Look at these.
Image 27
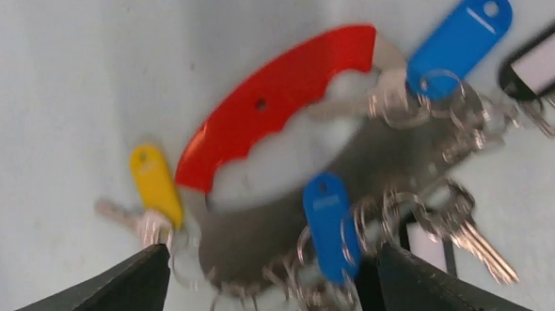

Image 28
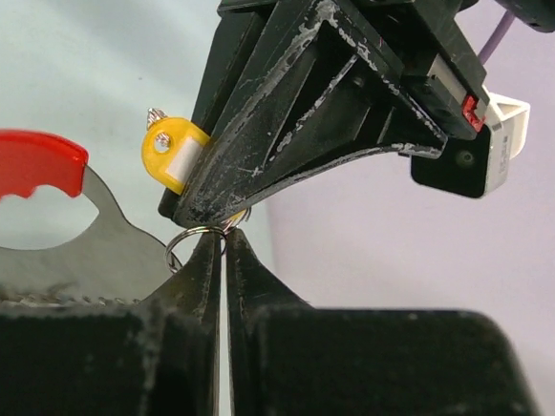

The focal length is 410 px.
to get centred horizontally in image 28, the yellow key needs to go right.
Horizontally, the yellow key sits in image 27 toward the left.
